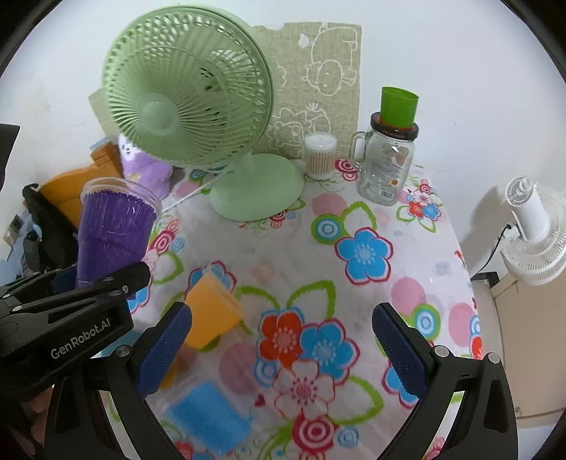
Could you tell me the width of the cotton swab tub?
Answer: 5.4 centimetres
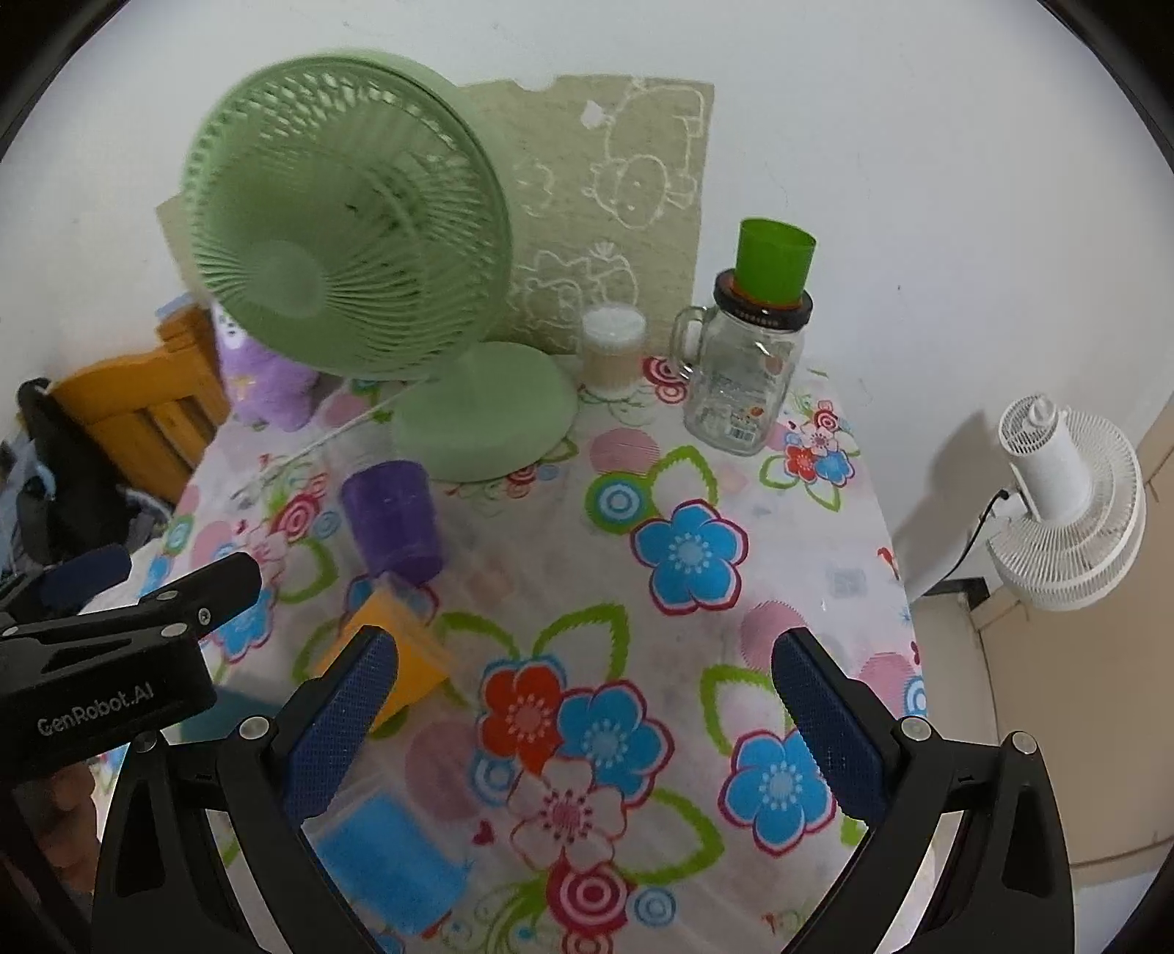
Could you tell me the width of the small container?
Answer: 5.6 centimetres
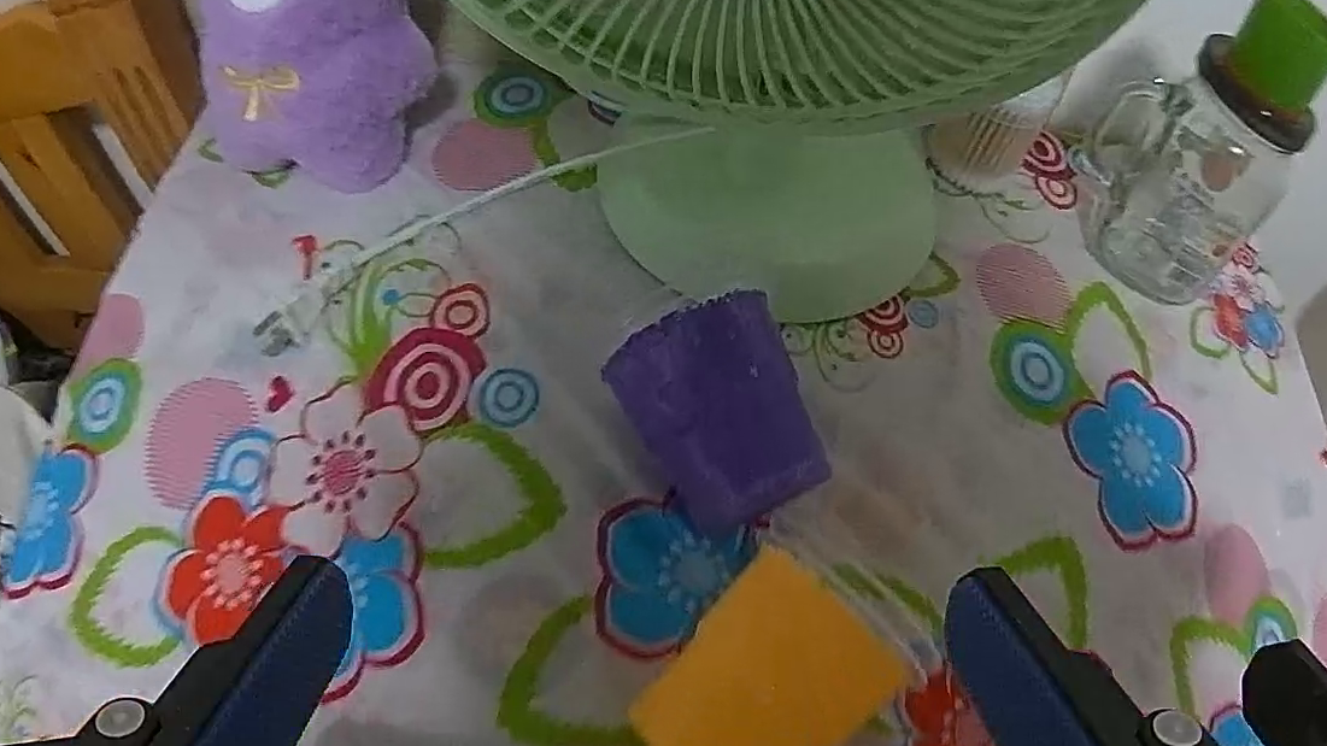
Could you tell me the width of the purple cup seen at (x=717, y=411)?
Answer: 6.1 centimetres
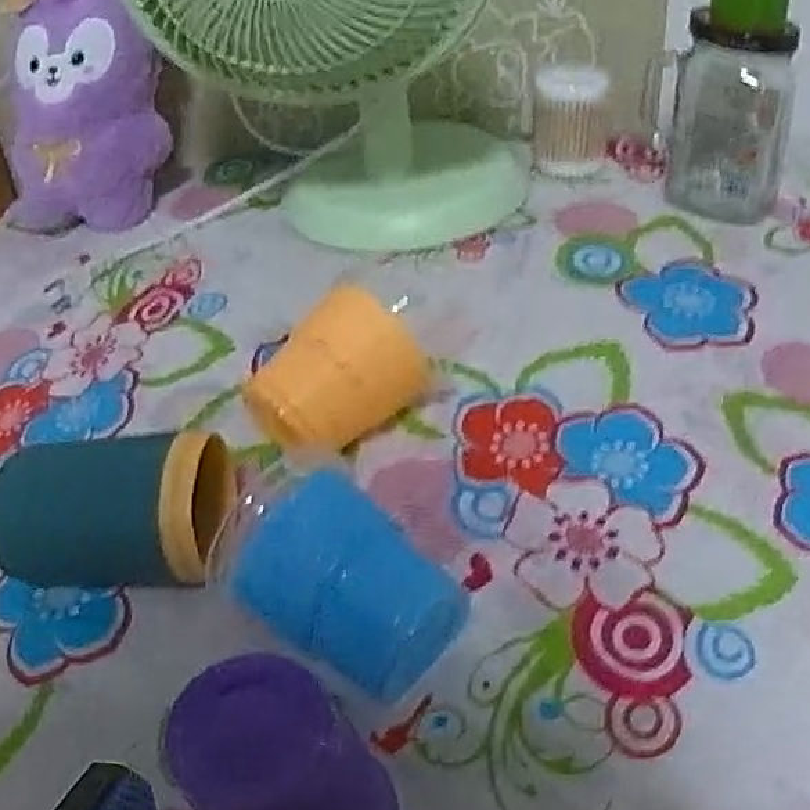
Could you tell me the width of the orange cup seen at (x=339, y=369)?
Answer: 8.1 centimetres
